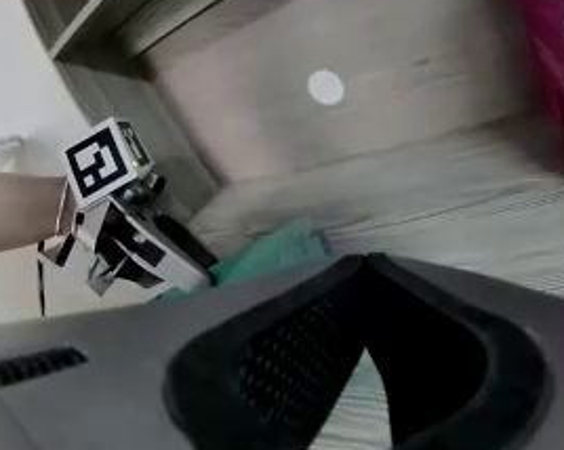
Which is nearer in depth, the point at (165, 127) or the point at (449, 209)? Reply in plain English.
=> Closer: the point at (449, 209)
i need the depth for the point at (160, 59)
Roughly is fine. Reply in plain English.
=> It's roughly 0.47 m from the lens.
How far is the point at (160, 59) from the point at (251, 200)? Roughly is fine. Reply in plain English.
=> Straight line: 0.27 m.
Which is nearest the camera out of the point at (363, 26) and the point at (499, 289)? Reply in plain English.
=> Pretty sure it's the point at (499, 289).
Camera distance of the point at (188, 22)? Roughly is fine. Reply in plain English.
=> That's 0.39 m.
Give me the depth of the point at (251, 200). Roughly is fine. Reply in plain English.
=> Roughly 0.51 m from the viewpoint.
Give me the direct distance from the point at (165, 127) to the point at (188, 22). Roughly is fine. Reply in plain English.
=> About 0.20 m.
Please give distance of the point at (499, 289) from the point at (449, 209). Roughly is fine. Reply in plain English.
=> Approximately 0.22 m.
